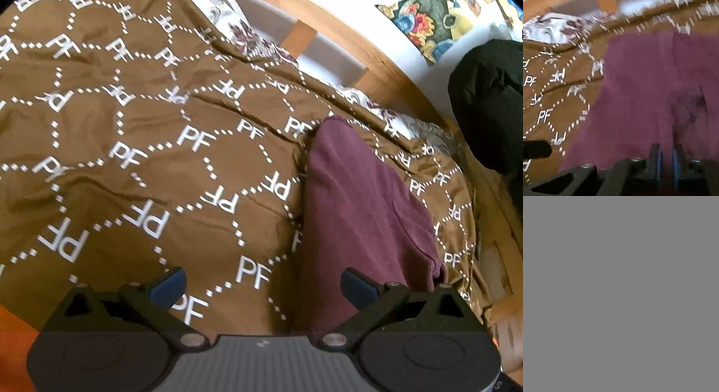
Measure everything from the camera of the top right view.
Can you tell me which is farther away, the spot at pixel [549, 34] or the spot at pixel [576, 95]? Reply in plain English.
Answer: I'd go with the spot at pixel [549, 34].
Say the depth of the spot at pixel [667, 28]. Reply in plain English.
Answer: 15 inches, roughly.
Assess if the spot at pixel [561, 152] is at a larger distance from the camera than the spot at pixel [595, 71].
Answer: no
